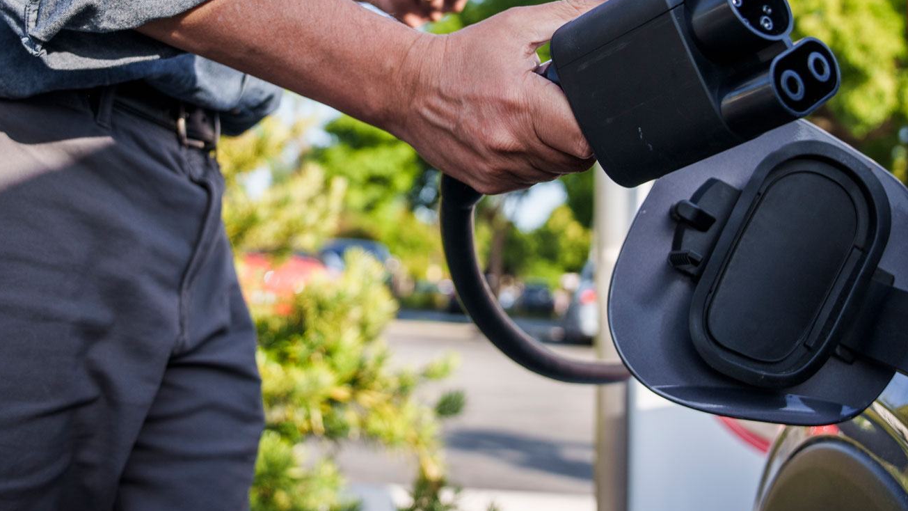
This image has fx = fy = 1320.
Query: Check whether the spot at (82, 95) lies at a greater depth than the spot at (547, 134). Write 1 for yes and 0 for no.
Result: 1
Query: What's the distance from my viewpoint to the ccs charging connector seen at (686, 67), in centimetres?
Result: 61.6 cm.
Query: Give an estimate of the distance between the ccs charging connector seen at (686, 67) and the spot at (547, 134). Answer in centimetres.
Result: 7.7 cm.
